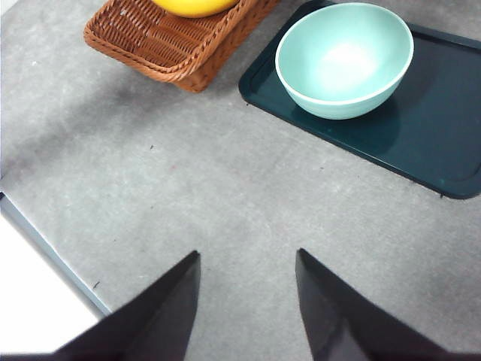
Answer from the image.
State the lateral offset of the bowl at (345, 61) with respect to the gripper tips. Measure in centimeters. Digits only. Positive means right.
10.4
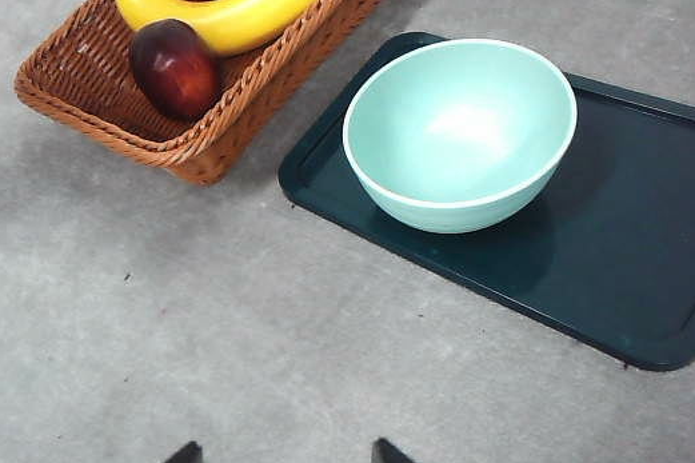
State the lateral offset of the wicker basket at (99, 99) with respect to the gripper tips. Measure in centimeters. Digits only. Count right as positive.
-14.7
